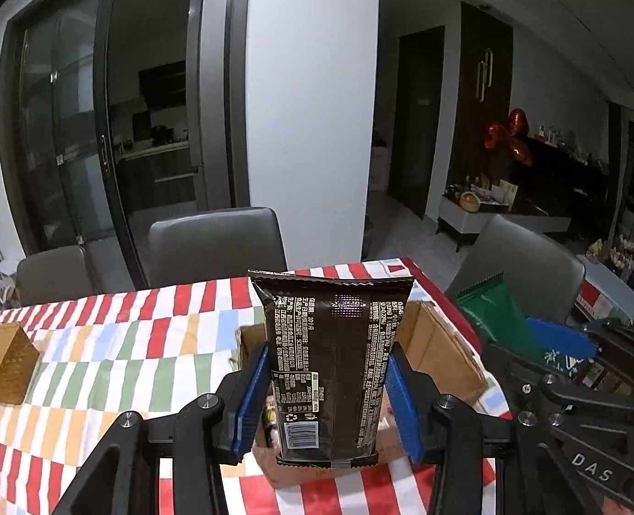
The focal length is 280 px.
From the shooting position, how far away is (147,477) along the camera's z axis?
0.156 feet

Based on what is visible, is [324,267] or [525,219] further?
[525,219]

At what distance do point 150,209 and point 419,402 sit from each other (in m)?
3.649

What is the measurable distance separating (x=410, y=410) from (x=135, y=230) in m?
3.221

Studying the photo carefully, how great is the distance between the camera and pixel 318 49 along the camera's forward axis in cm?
101.5

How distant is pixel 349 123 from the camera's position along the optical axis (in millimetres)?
1236

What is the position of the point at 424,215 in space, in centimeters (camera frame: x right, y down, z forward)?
(113.3, -45.8, 282.5)

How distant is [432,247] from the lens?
234.7cm

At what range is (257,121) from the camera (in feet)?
3.759

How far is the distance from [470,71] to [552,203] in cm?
180.4

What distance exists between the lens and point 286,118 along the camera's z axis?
1167 mm

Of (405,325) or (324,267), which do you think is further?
(324,267)

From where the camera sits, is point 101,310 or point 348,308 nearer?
point 348,308

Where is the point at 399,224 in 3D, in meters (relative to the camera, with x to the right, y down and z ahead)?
(0.818, -0.340, 2.733)

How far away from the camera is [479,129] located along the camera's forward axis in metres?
2.071

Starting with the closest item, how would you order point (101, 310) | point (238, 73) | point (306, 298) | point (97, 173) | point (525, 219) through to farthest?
1. point (306, 298)
2. point (101, 310)
3. point (238, 73)
4. point (97, 173)
5. point (525, 219)

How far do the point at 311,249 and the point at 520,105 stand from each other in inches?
102.85

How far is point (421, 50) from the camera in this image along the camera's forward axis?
2.268 meters

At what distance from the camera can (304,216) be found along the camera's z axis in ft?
4.715

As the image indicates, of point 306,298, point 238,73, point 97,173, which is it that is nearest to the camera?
point 306,298

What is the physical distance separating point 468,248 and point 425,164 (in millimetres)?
991

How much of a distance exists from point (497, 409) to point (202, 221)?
77.3cm

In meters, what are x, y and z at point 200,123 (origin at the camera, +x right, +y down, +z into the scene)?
(-0.621, -0.719, 1.287)
